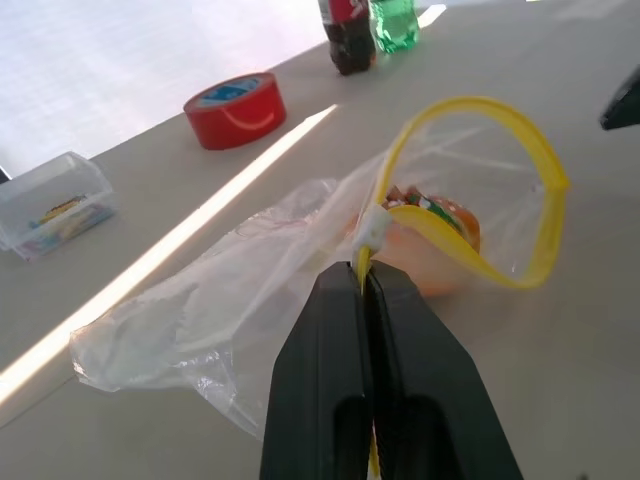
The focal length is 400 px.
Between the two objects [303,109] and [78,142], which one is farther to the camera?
[78,142]

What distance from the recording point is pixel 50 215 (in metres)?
0.396

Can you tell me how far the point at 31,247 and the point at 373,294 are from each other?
37.2 centimetres

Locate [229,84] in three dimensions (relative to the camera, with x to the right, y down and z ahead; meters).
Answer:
(-0.109, -0.192, 0.477)

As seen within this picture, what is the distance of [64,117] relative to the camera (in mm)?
668

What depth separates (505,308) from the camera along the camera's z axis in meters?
0.178

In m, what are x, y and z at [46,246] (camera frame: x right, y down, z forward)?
(-0.243, 0.003, 0.351)

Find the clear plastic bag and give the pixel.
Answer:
[201, 320]

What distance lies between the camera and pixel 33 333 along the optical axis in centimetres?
26.6

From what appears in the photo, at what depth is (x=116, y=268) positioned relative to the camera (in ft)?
0.996

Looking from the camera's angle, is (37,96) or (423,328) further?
(37,96)

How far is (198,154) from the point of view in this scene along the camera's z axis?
1.476 feet

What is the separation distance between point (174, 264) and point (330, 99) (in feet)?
0.964

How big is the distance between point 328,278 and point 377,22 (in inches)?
22.13

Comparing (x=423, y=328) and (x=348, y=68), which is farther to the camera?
(x=348, y=68)

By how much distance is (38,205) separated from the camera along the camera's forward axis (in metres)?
0.407

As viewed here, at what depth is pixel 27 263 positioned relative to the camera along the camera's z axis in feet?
1.146

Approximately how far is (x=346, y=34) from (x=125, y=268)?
0.387 metres
